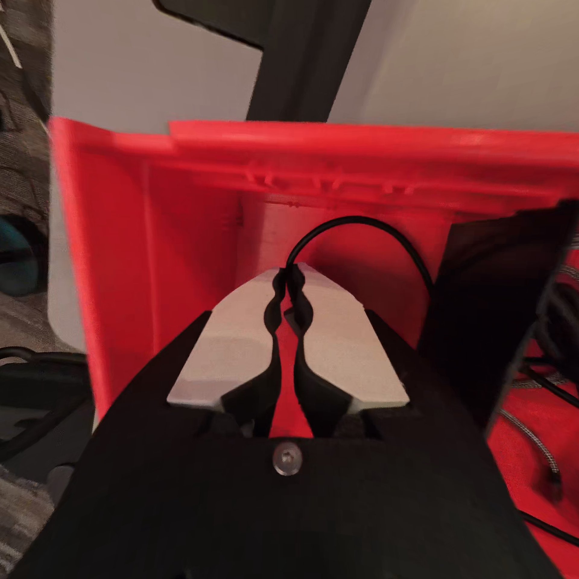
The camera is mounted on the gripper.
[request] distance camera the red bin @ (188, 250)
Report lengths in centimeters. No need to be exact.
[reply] 12 cm, roughly.
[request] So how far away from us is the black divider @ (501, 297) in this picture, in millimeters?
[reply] Somewhere near 90 mm.
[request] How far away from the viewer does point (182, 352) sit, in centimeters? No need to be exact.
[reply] Roughly 8 cm.
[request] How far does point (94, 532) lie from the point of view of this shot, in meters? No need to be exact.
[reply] The camera is 0.04 m from point (94, 532).
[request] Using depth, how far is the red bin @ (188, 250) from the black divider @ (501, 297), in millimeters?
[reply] The distance is about 136 mm.
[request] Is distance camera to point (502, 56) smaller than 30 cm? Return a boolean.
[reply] True
